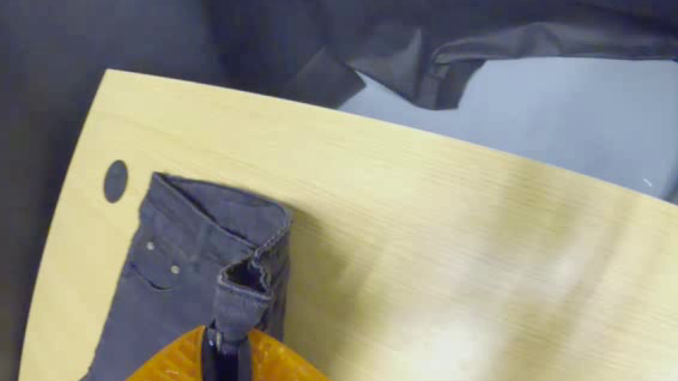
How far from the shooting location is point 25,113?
0.382 meters

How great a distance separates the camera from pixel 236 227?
0.289 metres

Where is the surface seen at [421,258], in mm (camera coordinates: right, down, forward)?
(53, 47, 234)

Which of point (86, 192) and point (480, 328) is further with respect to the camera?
point (86, 192)

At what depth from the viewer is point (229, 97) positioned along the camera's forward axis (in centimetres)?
33.5

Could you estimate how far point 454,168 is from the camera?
23.3cm

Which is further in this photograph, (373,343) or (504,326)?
(373,343)

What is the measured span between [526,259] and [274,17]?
2.338 feet

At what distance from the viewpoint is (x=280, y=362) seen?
0.111m

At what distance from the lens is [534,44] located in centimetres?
82.0

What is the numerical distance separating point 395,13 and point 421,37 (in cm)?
11.1

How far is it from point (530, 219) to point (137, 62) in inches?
21.93

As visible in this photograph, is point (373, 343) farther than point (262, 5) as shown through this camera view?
No

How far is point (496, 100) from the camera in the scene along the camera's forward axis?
0.878 meters

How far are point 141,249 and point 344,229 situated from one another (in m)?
0.213

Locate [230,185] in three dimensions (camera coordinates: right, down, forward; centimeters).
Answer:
(-9.3, -0.5, 32.1)

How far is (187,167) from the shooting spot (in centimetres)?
35.3

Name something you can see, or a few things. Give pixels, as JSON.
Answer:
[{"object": "waist", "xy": [244, 282]}]
